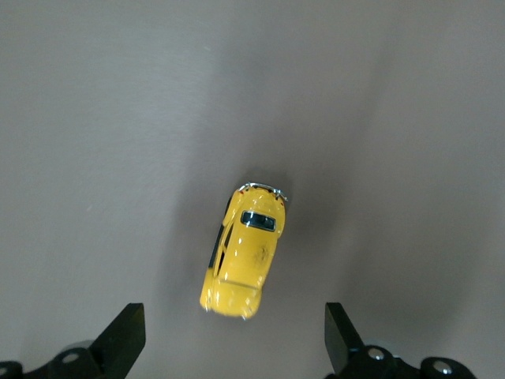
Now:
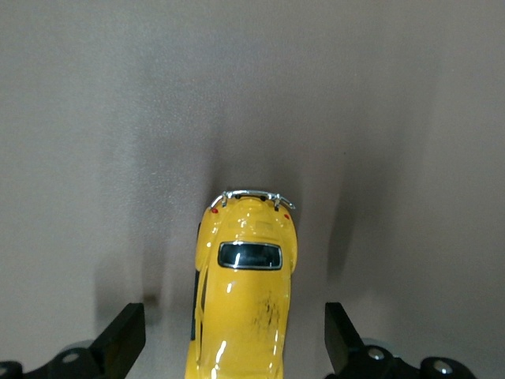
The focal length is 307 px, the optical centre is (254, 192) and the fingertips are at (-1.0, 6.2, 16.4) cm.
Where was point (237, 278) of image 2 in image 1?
[247, 231]
